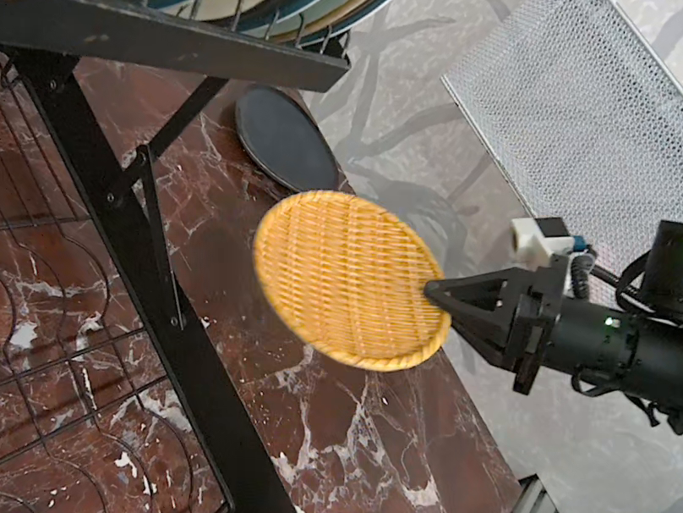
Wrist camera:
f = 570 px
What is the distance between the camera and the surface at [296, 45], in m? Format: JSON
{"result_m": 0.243}

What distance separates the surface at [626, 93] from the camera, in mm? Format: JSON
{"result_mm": 704}

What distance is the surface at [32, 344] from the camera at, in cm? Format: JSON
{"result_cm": 34.3}

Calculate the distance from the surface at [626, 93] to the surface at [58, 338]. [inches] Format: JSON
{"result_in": 25.8}

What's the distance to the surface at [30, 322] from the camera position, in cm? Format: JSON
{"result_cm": 35.1}

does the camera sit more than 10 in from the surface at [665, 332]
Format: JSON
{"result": true}

